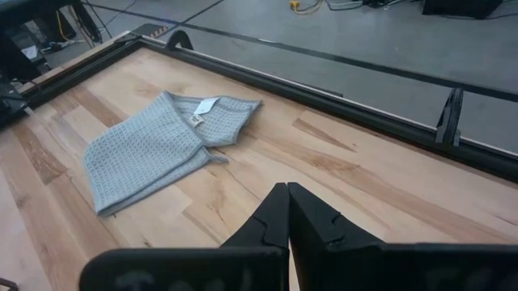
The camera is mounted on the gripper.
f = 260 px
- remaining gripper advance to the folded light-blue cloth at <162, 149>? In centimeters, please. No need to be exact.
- 28 cm
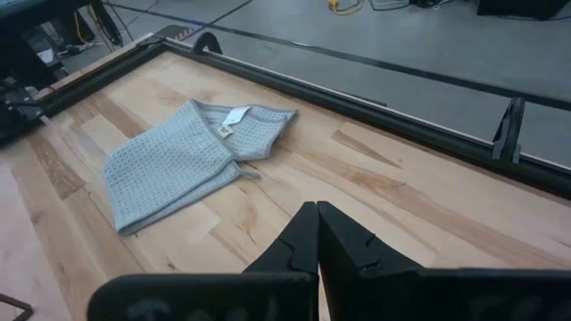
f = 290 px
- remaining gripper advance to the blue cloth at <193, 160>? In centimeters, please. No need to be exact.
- 29 cm
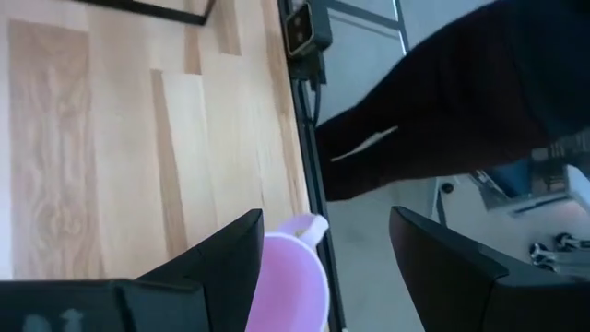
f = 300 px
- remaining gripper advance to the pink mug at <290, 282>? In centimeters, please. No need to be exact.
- 9 cm
